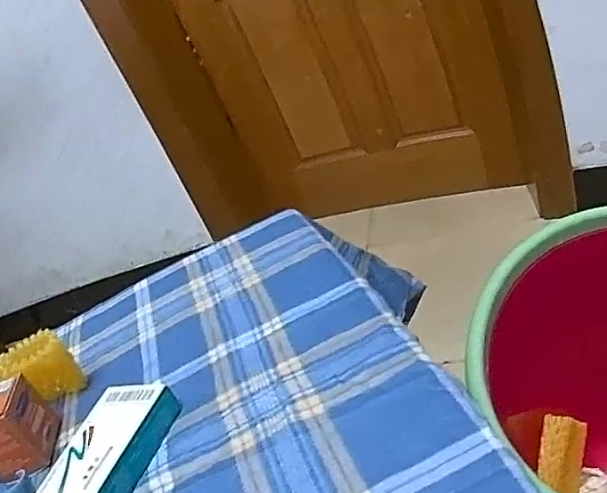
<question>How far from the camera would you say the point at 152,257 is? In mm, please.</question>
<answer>1627 mm</answer>
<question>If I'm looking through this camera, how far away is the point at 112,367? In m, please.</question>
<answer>0.363 m</answer>
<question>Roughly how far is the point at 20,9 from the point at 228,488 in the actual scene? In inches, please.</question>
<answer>56.8 in</answer>
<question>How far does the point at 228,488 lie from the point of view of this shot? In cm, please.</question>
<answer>22.9 cm</answer>
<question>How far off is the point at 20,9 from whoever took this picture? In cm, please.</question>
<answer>122.5 cm</answer>
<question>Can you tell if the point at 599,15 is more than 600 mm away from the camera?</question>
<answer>yep</answer>
